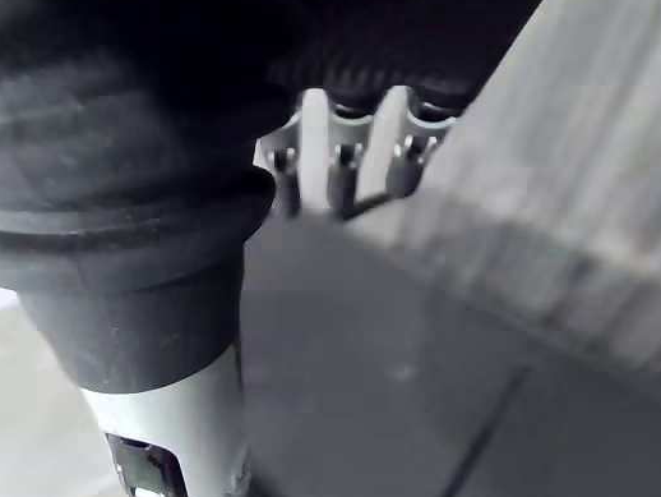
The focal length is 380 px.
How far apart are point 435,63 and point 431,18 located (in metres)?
0.01

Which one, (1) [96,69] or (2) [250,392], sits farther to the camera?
(2) [250,392]

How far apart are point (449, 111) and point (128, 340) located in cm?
11.4

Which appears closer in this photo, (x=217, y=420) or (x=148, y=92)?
(x=148, y=92)

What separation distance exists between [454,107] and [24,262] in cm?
11.5

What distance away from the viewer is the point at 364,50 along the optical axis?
85 millimetres

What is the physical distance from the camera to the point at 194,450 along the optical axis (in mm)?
71

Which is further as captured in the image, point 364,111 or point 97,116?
point 364,111

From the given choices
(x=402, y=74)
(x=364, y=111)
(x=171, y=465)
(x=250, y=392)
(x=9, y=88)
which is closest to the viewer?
(x=9, y=88)

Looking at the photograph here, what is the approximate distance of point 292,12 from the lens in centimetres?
6.2

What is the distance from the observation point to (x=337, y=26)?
0.251 ft

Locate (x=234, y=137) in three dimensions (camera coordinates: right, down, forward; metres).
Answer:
(-0.014, -0.016, 0.056)

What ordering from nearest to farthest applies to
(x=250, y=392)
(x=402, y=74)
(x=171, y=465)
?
(x=171, y=465) < (x=402, y=74) < (x=250, y=392)

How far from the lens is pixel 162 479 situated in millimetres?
72

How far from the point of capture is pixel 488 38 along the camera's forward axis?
0.289 ft

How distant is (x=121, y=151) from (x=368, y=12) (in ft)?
0.18

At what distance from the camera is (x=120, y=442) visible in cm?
6.7

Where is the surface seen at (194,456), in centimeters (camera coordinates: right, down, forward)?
(-2.5, 3.9, 7.2)

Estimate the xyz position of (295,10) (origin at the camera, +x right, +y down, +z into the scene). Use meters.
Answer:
(-0.006, -0.038, 0.062)

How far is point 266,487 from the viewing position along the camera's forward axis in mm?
254

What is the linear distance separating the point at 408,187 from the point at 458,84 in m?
0.08

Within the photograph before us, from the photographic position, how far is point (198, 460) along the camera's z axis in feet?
0.24
